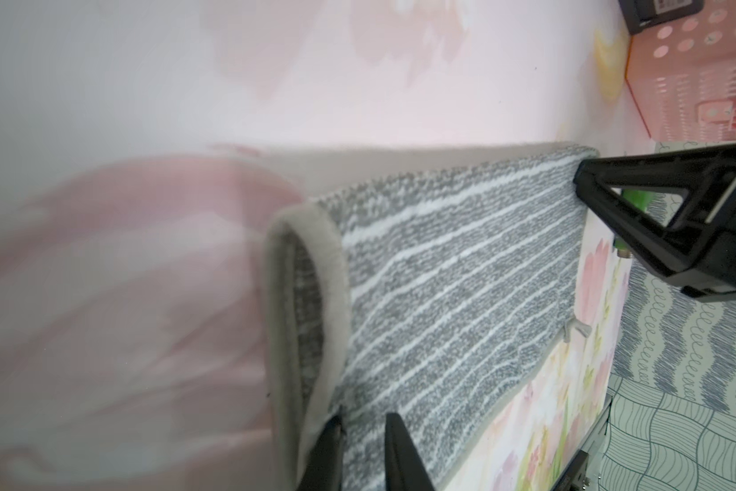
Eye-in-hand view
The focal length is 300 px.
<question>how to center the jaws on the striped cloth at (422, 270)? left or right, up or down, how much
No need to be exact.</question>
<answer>2 centimeters to the right; 4 centimeters up</answer>
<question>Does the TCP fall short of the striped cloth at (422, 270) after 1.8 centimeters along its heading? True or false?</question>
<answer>true</answer>
